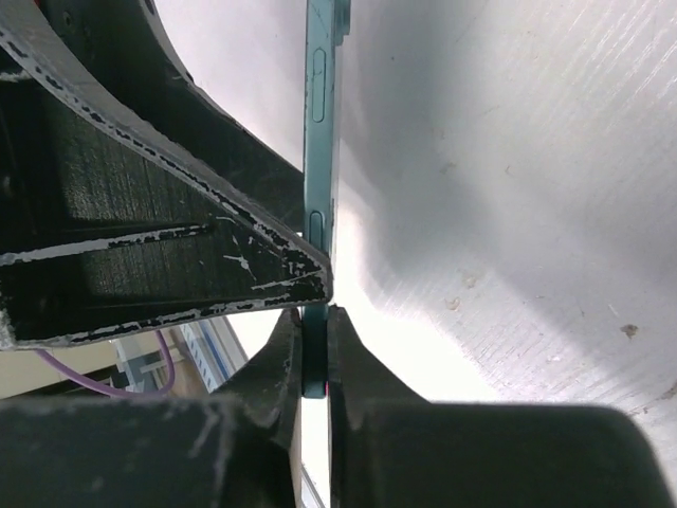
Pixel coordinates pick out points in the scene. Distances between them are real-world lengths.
Question: Measure pixel (15, 360) to pixel (401, 145), straight line.
Answer: 2754 millimeters

Question: Tell me: pixel (391, 77) or pixel (622, 29), which is nearer the camera?
Answer: pixel (622, 29)

Question: What's the range from the camera to pixel (401, 145)?
Answer: 184 millimeters

Question: Is the gap between the camera and pixel (36, 384) smaller than 3000 millimeters?
Answer: yes

Question: What's the distance from my viewpoint to pixel (15, 360)?
Answer: 2272 millimeters

Question: Camera distance of pixel (395, 230)?
Answer: 196 millimeters

Question: Say the depth of pixel (538, 47).
Answer: 135 millimeters

